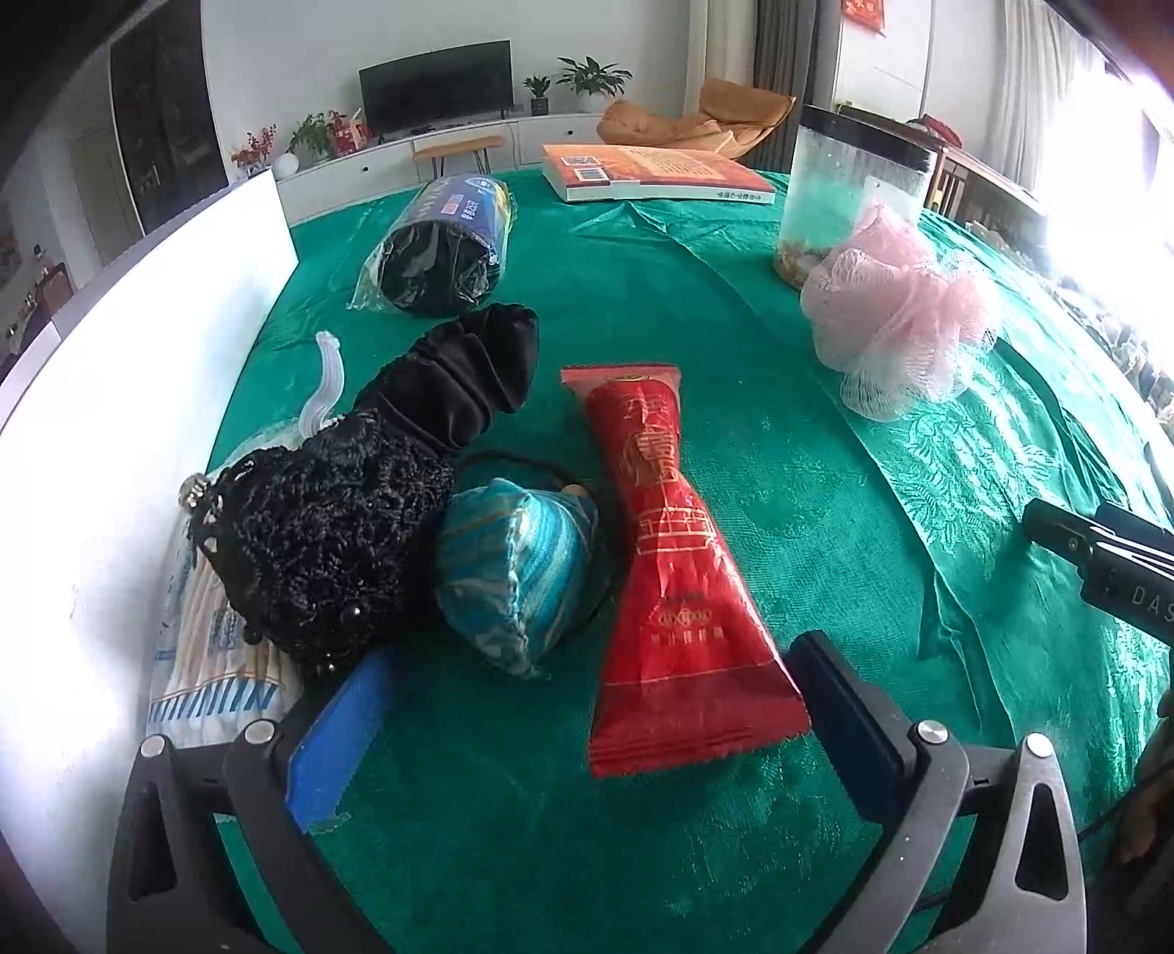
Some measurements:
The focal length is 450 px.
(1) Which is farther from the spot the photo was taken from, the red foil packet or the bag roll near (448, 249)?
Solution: The bag roll.
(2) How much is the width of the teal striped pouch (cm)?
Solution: 3.5 cm.
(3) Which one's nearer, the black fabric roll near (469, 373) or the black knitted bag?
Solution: The black knitted bag.
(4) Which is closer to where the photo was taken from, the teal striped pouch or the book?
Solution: The teal striped pouch.
